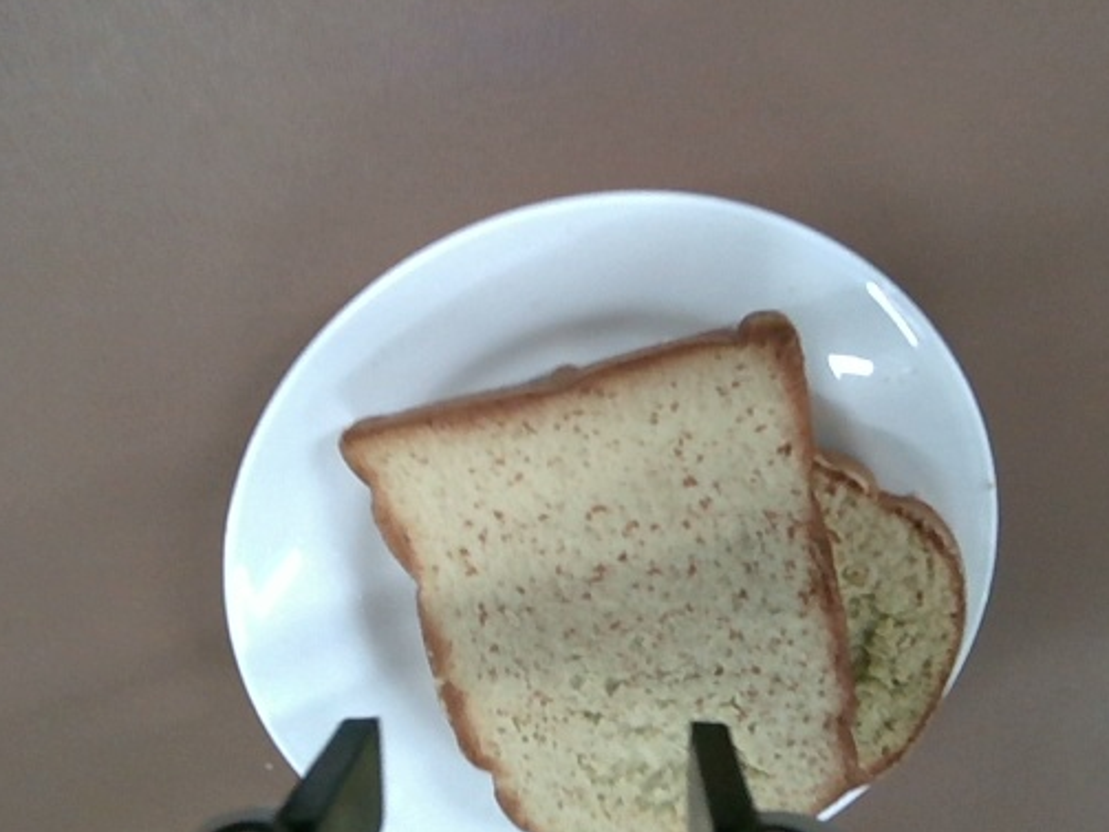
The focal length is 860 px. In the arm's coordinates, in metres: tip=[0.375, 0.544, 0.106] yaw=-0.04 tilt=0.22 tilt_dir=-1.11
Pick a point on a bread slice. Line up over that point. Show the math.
Bread slice: pixel (607, 530)
Going straight down, the gripper lands at: (525, 601)
Offset right in the picture ≈ 0.022 m
Offset up in the picture ≈ 0.019 m
Picture right, in the arm's axes = (cos(yaw), sin(yaw)) = (cos(-0.04), sin(-0.04)) = (0.999, -0.040)
Picture up, in the arm's axes = (-sin(yaw), cos(yaw)) = (0.040, 0.999)
Move = offset right · picture right + offset up · picture up = 0.022 · (0.999, -0.040) + 0.019 · (0.040, 0.999) = (0.023, 0.018) m
Target = tip + move = (0.375, 0.544) + (0.023, 0.018) = (0.398, 0.562) m
Length of the move = √(0.023² + 0.018²) = 0.029 m
Lined up to begin with (within 0.02 m)? 0.029 ≥ 0.02, so no
